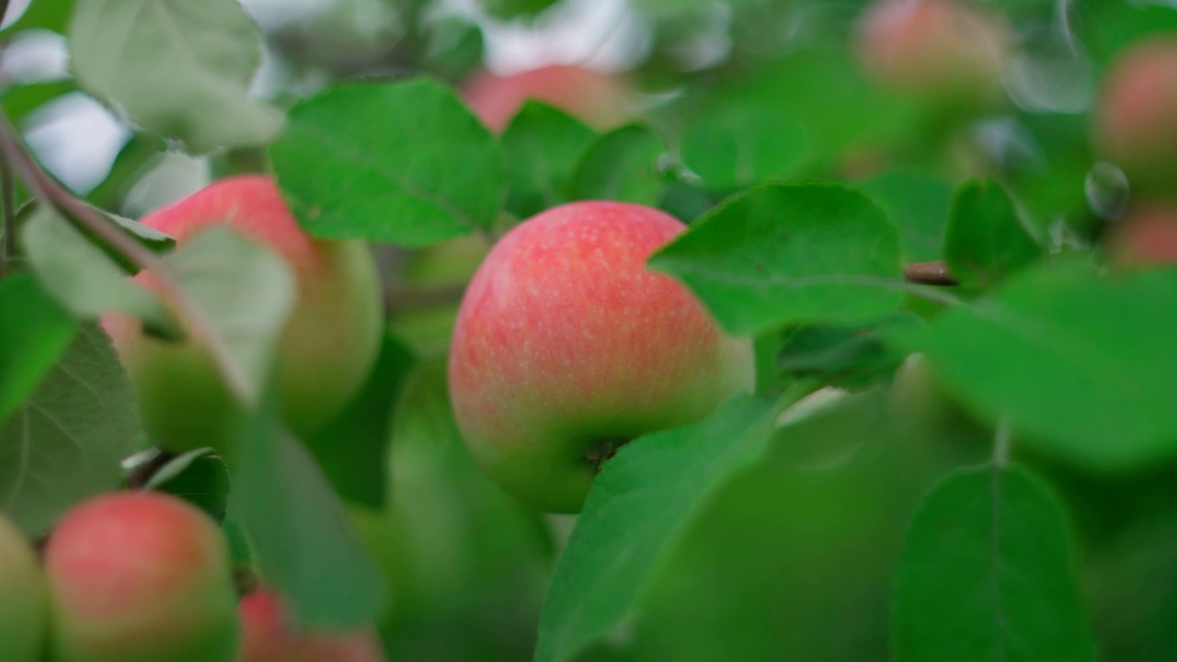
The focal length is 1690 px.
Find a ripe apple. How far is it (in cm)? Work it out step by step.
Position in the image: (580, 350)
Edge pixels: (488, 473), (679, 222)
Size in pixels = √((679 − 488)² + (473 − 222)²) = 315 px
True size ≈ 6.8 cm
Depth = focal length × true size ÷ size in pixels = 1690 × 6.8 ÷ 315 = 36.5 cm
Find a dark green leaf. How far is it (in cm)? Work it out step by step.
Position in the image: (789, 259)
Edge pixels: (650, 262), (897, 256)
Size in pixels = √((897 − 650)² + (262 − 256)²) = 247 px
True size ≈ 4.8 cm
Depth = focal length × true size ÷ size in pixels = 1690 × 4.8 ÷ 247 = 32.8 cm
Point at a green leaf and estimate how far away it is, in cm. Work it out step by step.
Position in the image: (642, 519)
Edge pixels: (536, 658), (745, 397)
Size in pixels = √((745 − 536)² + (658 − 397)²) = 334 px
True size ≈ 6.4 cm
Depth = focal length × true size ÷ size in pixels = 1690 × 6.4 ÷ 334 = 32.4 cm
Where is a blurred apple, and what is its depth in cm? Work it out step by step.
Position in the image: (550, 91)
Edge pixels: (465, 93), (627, 96)
Size in pixels = √((627 − 465)² + (96 − 93)²) = 162 px
True size ≈ 6.8 cm
Depth = focal length × true size ÷ size in pixels = 1690 × 6.8 ÷ 162 = 70.9 cm
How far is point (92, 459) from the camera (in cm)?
33.2
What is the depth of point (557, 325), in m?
0.360
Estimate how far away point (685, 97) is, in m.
0.766
